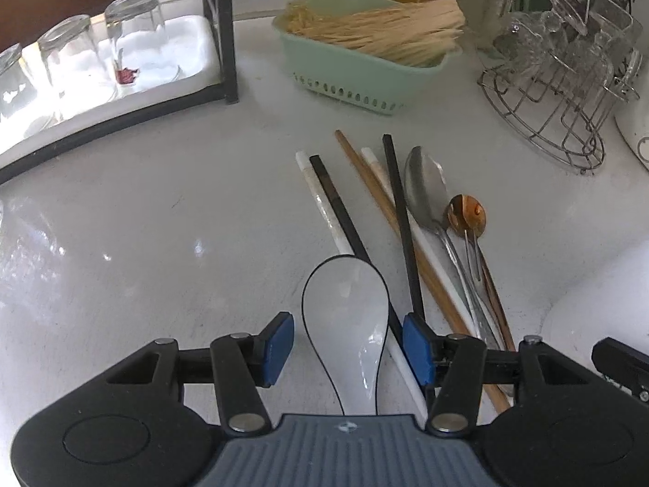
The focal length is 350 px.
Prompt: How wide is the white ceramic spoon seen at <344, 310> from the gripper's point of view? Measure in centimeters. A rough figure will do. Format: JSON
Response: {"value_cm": 4}

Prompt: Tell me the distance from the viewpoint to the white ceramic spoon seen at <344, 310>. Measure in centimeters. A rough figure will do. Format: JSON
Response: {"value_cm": 17}

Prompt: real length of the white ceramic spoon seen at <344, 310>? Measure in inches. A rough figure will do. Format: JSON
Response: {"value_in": 3}

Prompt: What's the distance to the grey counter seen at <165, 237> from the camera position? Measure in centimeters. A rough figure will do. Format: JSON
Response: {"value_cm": 19}

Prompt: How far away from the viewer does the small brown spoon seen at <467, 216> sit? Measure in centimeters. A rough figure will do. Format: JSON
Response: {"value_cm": 22}

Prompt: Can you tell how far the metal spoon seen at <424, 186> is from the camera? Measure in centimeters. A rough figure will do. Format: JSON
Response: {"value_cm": 21}

